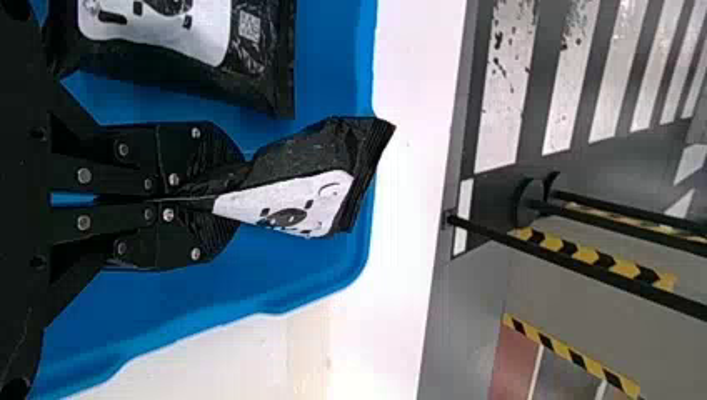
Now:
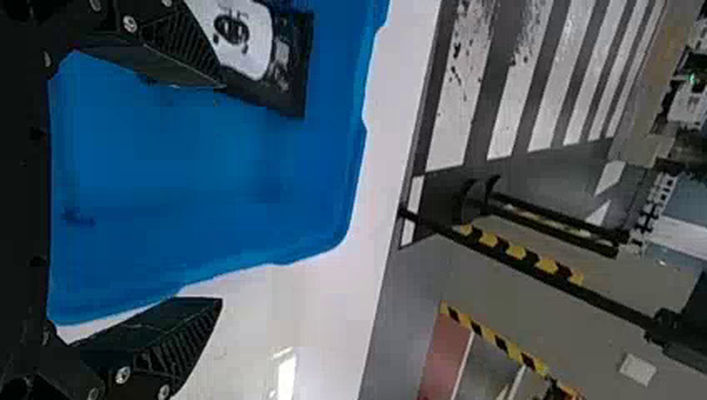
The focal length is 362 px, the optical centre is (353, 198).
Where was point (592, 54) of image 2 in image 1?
[658, 28]
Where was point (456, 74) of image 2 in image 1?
[499, 65]
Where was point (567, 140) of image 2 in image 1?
[635, 126]
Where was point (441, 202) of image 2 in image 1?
[494, 205]
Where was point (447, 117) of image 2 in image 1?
[494, 113]
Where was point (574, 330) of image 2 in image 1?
[668, 344]
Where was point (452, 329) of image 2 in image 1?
[518, 342]
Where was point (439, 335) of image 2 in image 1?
[504, 350]
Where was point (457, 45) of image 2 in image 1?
[498, 35]
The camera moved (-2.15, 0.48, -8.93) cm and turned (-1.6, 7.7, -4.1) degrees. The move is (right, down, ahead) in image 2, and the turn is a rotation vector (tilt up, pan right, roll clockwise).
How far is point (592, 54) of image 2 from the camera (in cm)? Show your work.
In image 1: (658, 28)
Lens distortion: small
Corrected for the turn = (658, 28) rotated by (1.6, -7.7, 4.1) degrees = (596, 52)
Shift in x = 596 - 592 = 4 px, too small to triangulate
Depth by eye: about 330.5 cm
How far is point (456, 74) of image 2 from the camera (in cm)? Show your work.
In image 1: (499, 65)
Lens distortion: small
Corrected for the turn = (499, 65) rotated by (1.6, -7.7, 4.1) degrees = (455, 68)
Shift in y = 68 - 74 = -6 px, too small to triangulate
Depth by eye: about 186.7 cm
